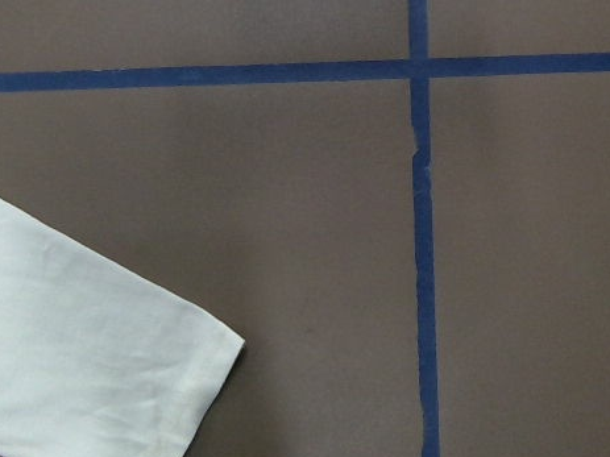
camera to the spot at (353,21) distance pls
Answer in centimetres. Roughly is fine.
Approximately 32cm
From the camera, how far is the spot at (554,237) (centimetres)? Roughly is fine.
Approximately 32cm
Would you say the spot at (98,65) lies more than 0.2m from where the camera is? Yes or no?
Yes
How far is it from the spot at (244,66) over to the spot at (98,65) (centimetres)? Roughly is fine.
Approximately 8cm
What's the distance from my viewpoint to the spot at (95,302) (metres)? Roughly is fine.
Approximately 0.33m
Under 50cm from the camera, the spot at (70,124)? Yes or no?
Yes
